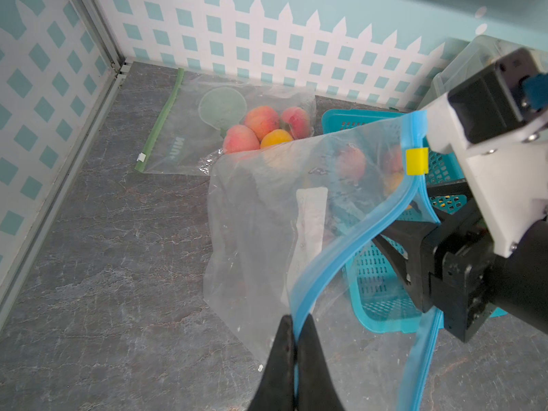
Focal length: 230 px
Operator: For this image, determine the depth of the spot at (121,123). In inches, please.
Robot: The depth is 19.1 inches.
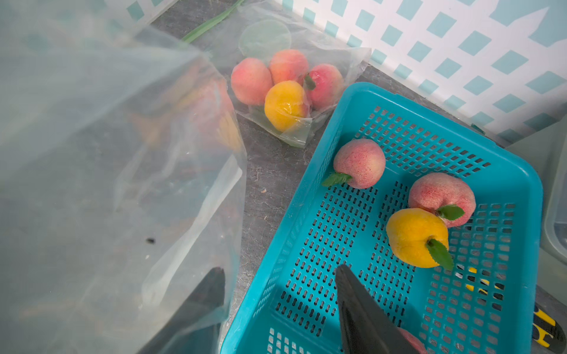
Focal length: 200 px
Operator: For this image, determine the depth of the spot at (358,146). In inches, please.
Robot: The depth is 11.4 inches.
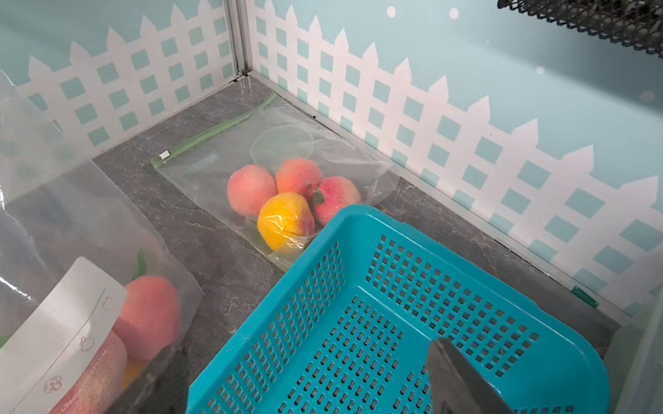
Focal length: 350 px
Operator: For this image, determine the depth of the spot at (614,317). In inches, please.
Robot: The depth is 19.3 inches.
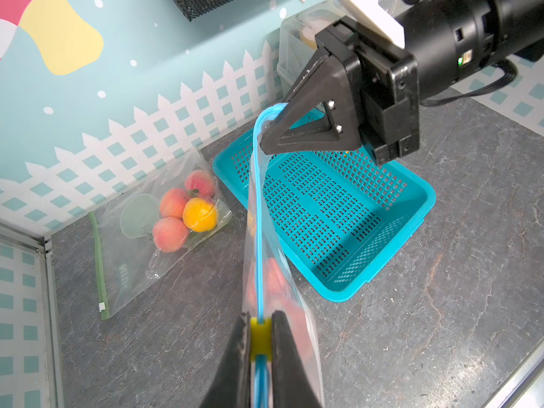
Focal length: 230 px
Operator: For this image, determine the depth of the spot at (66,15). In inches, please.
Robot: The depth is 13.8 inches.
